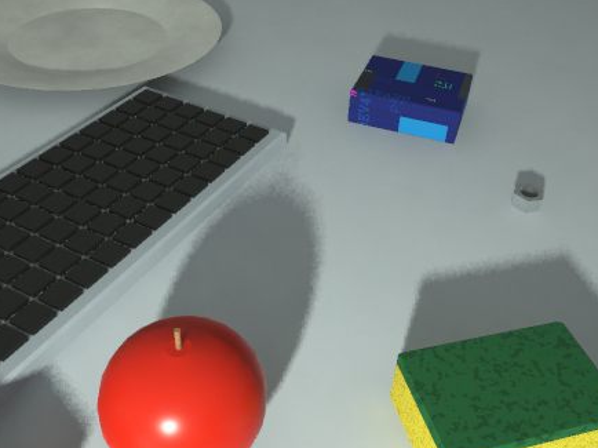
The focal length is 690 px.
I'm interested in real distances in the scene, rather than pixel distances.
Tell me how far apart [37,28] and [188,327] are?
0.466m

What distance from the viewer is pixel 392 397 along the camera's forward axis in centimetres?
33.7

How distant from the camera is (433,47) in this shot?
662mm

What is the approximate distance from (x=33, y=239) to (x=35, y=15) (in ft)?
1.158

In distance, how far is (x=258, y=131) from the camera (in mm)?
498

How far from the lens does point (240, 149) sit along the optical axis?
47.9 cm

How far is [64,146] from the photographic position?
1.561 feet

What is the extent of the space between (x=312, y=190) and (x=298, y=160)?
3.8 cm

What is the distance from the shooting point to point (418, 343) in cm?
37.0

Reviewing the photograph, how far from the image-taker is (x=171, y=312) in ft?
1.251

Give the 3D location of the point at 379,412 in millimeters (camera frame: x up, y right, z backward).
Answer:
(-92, 39, -335)

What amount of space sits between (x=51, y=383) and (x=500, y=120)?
0.394 metres

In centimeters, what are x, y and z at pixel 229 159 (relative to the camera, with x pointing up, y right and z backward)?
(4.4, -4.7, -46.9)

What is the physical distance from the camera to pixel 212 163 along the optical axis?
468mm
